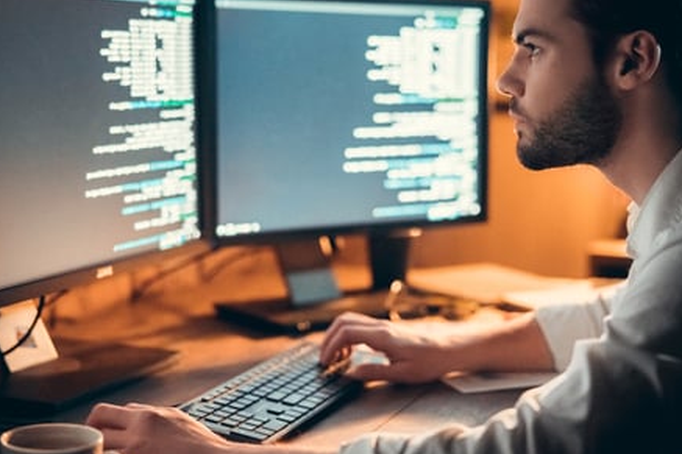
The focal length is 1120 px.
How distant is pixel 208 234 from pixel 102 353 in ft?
0.95

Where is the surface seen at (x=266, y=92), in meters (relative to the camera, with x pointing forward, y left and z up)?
(1.81, 0.12, 0.22)

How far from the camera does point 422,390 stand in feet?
4.85

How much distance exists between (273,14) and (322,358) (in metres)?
0.59

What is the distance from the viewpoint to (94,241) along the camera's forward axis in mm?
1530

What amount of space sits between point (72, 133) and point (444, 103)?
2.44 ft

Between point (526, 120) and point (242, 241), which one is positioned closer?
point (526, 120)

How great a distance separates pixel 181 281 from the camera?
2.11m

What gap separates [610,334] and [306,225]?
930mm

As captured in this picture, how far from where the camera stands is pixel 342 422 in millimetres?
1338

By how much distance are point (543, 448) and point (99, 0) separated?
33.7 inches

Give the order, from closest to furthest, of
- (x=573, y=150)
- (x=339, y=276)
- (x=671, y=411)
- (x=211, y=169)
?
1. (x=671, y=411)
2. (x=573, y=150)
3. (x=211, y=169)
4. (x=339, y=276)

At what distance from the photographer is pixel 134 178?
159 centimetres

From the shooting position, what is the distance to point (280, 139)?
1.84 m

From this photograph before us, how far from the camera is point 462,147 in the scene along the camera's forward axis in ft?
6.60

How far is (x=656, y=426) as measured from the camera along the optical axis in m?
0.98

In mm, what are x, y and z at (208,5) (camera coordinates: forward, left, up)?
(1707, 202, 337)

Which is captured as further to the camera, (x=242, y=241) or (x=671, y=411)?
(x=242, y=241)

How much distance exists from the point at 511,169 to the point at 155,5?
1214 millimetres

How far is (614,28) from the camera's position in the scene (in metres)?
1.25

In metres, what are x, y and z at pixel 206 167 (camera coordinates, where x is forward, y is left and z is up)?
(1.75, 0.21, 0.09)

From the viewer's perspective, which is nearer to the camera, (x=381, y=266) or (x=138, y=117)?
(x=138, y=117)

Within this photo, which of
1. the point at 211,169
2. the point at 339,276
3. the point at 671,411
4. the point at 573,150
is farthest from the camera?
the point at 339,276
